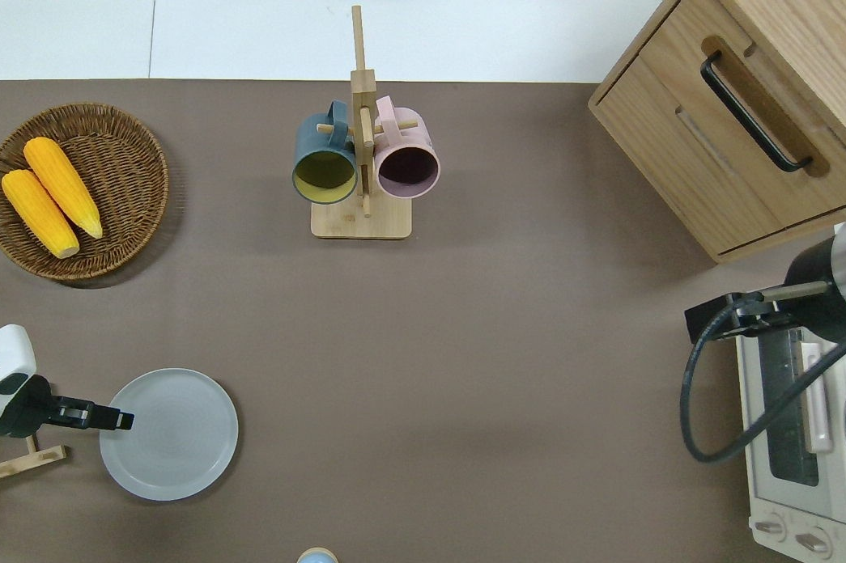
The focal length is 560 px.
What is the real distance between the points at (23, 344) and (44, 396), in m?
0.08
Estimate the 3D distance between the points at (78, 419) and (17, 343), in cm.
11.4
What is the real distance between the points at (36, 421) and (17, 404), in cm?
3.4
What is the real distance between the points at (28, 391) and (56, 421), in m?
0.06
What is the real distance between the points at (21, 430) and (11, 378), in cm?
9.0
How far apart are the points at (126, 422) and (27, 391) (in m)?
0.13
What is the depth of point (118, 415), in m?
0.71
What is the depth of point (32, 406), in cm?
62.5
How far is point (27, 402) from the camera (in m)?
0.62
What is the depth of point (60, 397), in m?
0.67
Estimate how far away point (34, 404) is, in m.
0.63
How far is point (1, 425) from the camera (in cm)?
60.4
